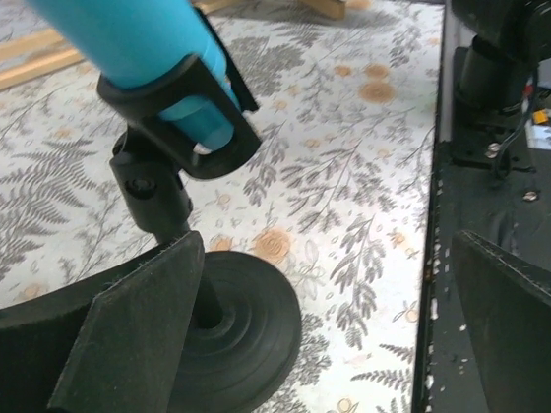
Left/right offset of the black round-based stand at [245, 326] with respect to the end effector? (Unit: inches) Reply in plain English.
The side-to-side move that centers the gripper on the black round-based stand at [245, 326] is 2 inches to the left.

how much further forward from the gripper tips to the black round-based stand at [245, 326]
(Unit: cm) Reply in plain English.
To be level with the black round-based stand at [245, 326], the gripper must still advance 2 centimetres.

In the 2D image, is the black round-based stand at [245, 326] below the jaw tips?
Yes.

